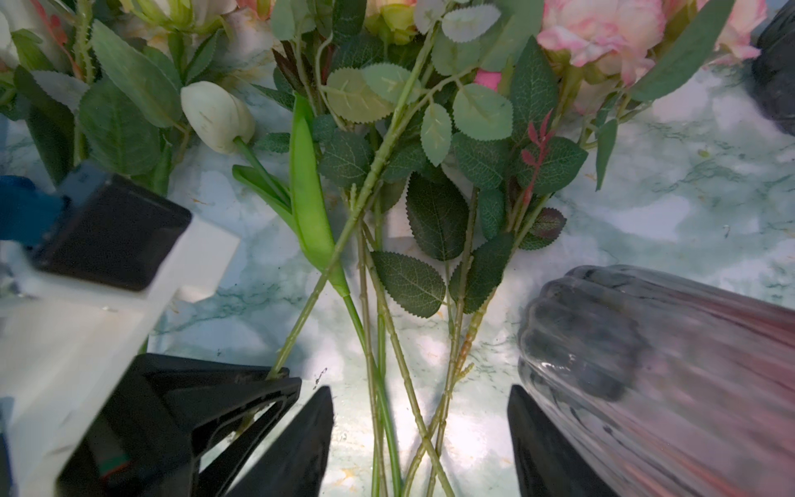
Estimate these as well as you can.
Prompt: When adding a border on one side to centre the small flower at column 219, row 116, which side gets the border, right or left?
Response: Left

Prompt: Which way should the small flower at column 219, row 116 slide to get farther from the centre of the photo, left or right?
Response: Left

